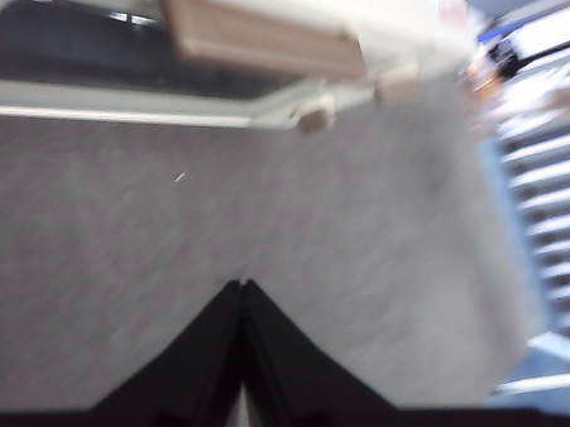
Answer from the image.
I'm trying to aim at the handle at pixel (x=259, y=37) — tell me the sideways and up/down shift. Use centimetres. Round it. Answer in JSON. Use signs: + is right and down.
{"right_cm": 1, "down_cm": -4}

how far forward along the tool axis is the handle at pixel (x=259, y=37) relative to the finger tips
Use centimetres. Round it. Answer in JSON.
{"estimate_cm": 15}

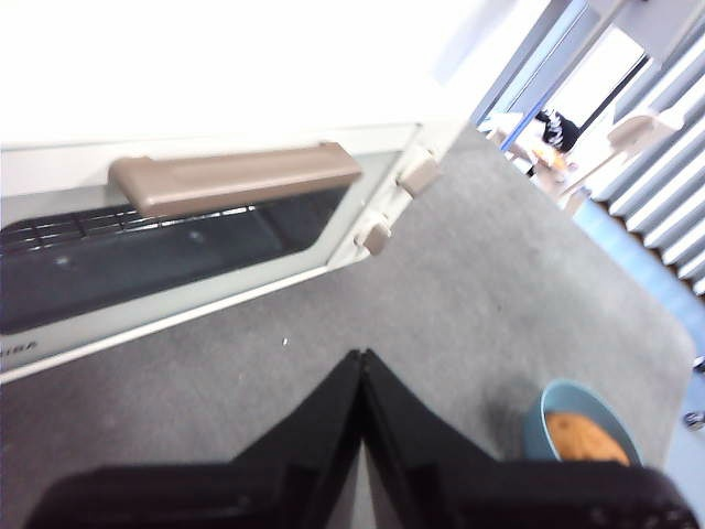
I'm trying to aim at the potato at pixel (x=584, y=438) — tell me the sideways and up/down shift. Use centimetres. Round it. Answer in JSON. Count right and down as positive.
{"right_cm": 19, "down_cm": 22}

how far forward along the tool axis is the potato at pixel (x=584, y=438) relative to the finger tips
Use centimetres. Round it. Answer in JSON.
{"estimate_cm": 25}

